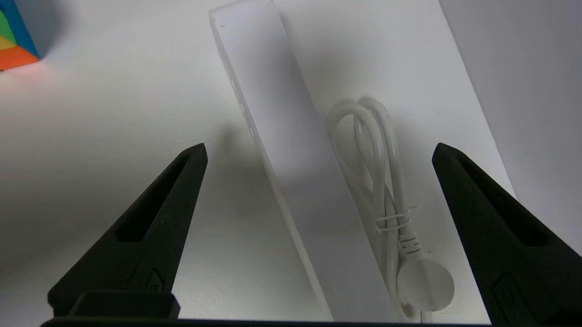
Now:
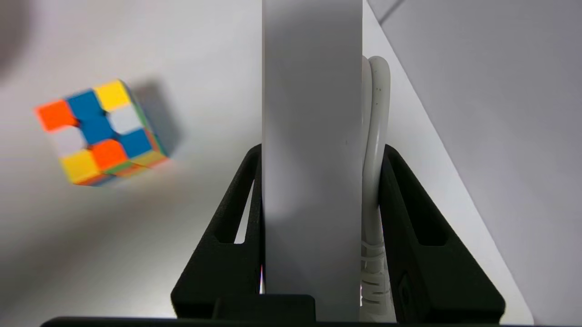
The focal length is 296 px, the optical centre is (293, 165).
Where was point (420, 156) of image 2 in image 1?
[444, 110]
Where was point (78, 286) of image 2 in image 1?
out of view
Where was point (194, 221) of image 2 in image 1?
[80, 164]
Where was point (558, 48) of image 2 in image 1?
out of view
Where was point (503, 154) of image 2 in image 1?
out of view
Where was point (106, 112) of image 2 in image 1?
out of view
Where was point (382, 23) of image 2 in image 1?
out of view
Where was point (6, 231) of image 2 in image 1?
out of view
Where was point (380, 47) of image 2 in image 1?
out of view
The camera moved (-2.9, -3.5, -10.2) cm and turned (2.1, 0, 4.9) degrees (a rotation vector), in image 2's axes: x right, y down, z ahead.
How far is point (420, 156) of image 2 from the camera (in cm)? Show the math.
Match in image 1: (444, 110)
Lens distortion: small
Without the rotation = (444, 110) rotated by (-2.1, 0, -4.9) degrees = (438, 109)
Parallax in y = 109 − 156 = -47 px
Pixels from centre = 109 − 165 = -56 px
Depth = (focal length × move down − pixels from centre × move ahead) ÷ parallax = (296 × (-3.5) − (-56) × (-10.2)) ÷ (-47) = (-1036 − 571.2) ÷ (-47) = -1607.2 ÷ (-47) = 34.2 cm
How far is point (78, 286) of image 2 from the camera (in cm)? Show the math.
Match in image 1: out of view, so can't triangulate
Estimated depth ≈ 23.4 cm
